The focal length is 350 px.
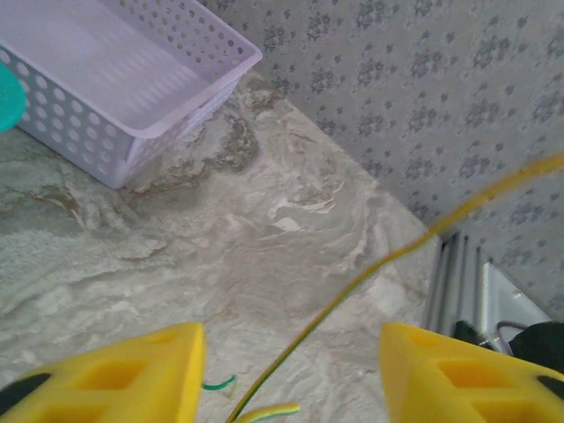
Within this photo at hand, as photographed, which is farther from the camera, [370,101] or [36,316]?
[370,101]

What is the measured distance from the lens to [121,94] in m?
0.377

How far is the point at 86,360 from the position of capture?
0.069 m

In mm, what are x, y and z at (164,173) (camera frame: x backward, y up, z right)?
(-348, 39, -123)

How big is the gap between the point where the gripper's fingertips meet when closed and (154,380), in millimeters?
40

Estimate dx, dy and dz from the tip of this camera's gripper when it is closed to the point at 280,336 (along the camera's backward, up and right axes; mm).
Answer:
(-217, -76, -6)

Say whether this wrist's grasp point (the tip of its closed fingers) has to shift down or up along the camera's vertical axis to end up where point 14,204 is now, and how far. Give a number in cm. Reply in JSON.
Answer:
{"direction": "up", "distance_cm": 4.1}

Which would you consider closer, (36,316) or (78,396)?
(78,396)

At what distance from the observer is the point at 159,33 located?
45.3cm

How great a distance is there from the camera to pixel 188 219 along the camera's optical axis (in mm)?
331

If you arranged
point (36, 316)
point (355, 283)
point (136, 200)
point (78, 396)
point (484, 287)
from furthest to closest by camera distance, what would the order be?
point (484, 287) > point (355, 283) > point (136, 200) > point (36, 316) > point (78, 396)

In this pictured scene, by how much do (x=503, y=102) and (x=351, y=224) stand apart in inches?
11.69

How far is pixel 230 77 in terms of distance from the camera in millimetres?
364

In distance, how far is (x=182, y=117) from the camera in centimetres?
28.7

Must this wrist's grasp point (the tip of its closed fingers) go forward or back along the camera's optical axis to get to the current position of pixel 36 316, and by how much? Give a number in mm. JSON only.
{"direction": "forward", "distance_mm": 131}

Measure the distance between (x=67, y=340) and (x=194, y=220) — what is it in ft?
0.473

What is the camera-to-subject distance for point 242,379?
0.270 m

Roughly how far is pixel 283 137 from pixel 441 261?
321mm

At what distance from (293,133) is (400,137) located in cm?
20.2

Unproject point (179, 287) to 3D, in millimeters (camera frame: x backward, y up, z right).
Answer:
(-287, -63, -89)

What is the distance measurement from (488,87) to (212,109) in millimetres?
402

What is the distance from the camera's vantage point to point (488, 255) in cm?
62.3

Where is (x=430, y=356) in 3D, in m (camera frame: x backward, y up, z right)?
(-0.071, -0.030, 0.030)

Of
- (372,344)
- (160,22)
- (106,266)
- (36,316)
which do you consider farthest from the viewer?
(160,22)

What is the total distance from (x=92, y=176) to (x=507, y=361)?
1.065ft

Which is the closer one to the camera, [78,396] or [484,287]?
[78,396]

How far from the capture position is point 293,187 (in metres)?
0.444
